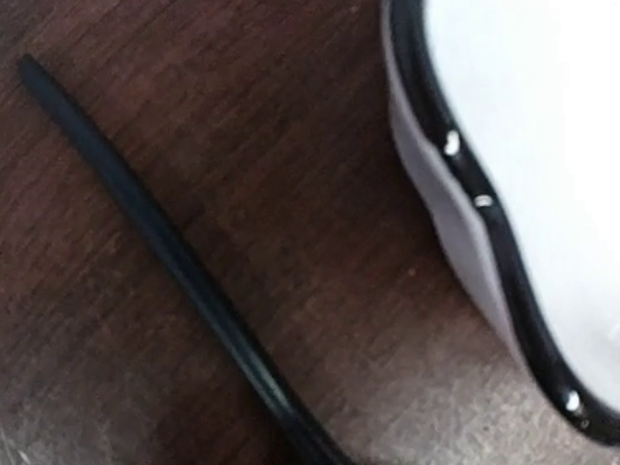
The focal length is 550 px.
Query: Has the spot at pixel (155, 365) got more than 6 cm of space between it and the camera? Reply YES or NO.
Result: YES
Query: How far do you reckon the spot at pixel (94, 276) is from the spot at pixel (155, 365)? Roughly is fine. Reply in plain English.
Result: Straight line: 2 cm.
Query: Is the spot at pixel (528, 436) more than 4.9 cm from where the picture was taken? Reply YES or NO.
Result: YES
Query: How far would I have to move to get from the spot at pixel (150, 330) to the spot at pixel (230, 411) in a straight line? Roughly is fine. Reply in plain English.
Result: Roughly 2 cm in a straight line.
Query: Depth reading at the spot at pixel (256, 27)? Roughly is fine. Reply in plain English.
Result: It's about 9 cm away.
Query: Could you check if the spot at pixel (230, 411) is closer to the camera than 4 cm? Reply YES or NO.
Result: NO
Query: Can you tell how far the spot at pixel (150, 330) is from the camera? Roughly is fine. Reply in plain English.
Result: 9 cm.
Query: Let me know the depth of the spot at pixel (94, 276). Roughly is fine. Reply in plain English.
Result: About 9 cm.
